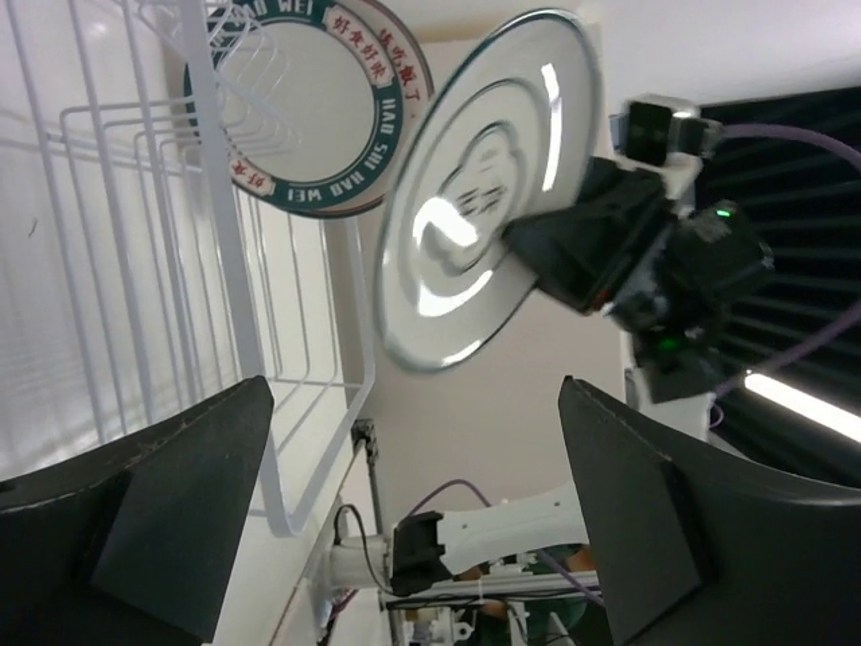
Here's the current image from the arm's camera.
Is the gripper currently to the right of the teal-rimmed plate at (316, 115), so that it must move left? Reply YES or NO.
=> YES
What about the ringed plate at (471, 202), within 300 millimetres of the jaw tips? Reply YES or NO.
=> YES
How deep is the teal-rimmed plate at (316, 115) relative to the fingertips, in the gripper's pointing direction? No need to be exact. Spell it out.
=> Three hundred fifty-three millimetres
